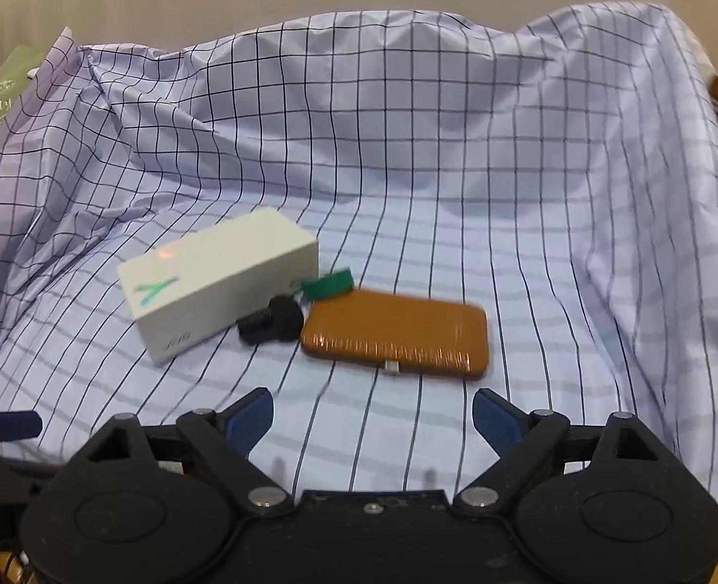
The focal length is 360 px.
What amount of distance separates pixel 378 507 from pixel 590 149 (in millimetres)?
480

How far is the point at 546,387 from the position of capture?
9.75 inches

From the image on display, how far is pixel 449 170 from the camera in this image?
442mm

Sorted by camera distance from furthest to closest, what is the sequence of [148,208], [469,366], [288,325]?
[148,208] > [288,325] > [469,366]

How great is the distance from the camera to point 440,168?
1.463 feet

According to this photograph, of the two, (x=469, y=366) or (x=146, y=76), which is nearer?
(x=469, y=366)

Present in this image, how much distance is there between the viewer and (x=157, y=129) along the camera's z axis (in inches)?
16.90

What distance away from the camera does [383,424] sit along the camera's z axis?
234 millimetres

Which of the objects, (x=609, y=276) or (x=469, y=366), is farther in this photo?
(x=609, y=276)

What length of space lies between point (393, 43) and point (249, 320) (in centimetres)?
36.3

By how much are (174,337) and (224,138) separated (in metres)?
0.287

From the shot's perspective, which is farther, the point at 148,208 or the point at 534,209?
the point at 148,208

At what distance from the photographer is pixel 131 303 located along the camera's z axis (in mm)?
250

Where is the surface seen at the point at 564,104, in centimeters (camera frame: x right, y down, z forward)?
(24.6, -23.1, 34.7)

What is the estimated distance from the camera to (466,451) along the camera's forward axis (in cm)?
21.9

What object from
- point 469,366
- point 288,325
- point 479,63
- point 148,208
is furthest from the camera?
point 148,208

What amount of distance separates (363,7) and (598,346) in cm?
48.9

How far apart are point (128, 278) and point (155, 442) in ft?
0.834

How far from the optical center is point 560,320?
0.305 metres

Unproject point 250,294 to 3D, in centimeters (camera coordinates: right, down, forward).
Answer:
(-9.5, 0.2, 30.7)

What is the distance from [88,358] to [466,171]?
1.550 ft

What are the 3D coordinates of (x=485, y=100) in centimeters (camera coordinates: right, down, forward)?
(15.4, -24.0, 38.8)

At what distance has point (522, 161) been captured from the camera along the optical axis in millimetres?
392
